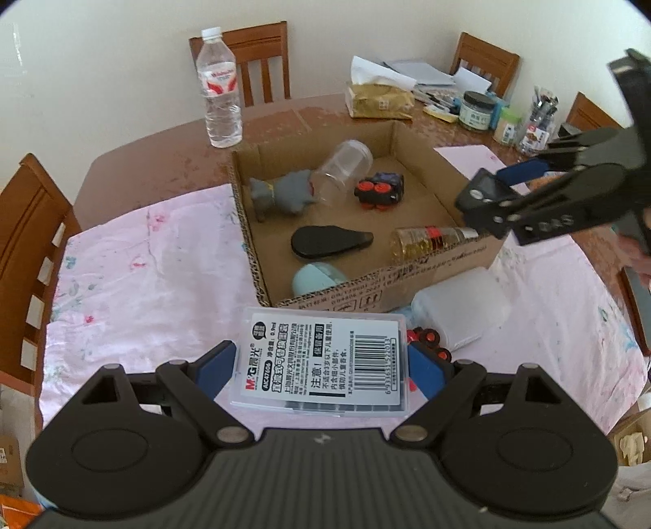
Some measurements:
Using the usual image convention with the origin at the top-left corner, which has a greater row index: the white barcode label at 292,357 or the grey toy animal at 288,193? The white barcode label
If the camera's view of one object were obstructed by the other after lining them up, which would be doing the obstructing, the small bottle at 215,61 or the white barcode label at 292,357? The white barcode label
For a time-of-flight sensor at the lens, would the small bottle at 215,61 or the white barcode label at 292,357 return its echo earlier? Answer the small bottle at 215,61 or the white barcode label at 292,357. The white barcode label
